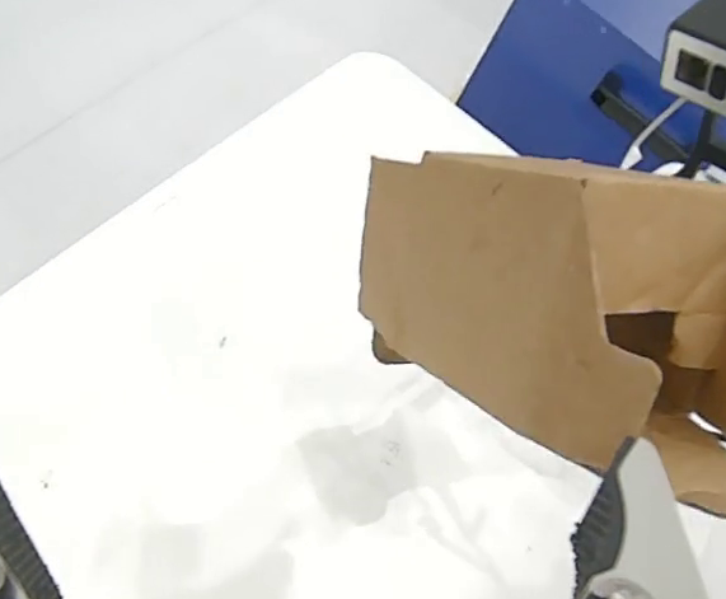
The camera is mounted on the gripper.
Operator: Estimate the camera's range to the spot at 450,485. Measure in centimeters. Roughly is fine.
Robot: around 50 centimeters
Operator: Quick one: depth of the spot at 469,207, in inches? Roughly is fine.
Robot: around 9 inches
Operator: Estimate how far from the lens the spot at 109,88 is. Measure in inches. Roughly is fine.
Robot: around 62 inches
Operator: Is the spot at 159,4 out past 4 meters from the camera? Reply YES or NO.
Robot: NO
